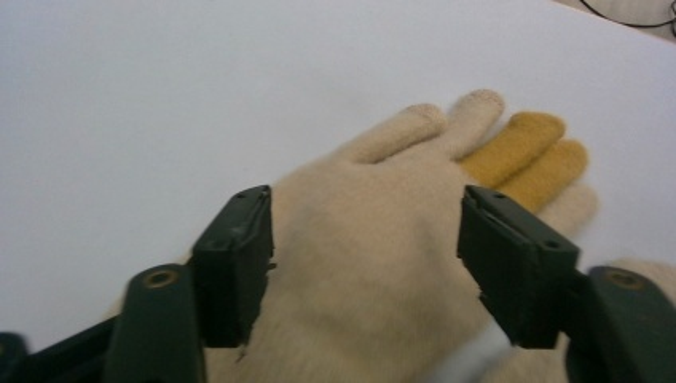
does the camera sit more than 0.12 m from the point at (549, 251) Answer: No.
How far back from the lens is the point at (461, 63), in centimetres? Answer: The depth is 20.0 cm.
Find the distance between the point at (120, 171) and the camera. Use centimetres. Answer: Looks like 15.9 cm.
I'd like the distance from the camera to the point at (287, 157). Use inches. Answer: That's 6.5 in.
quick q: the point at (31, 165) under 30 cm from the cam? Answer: Yes.
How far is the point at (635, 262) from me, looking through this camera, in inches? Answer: Estimated at 5.2 in.
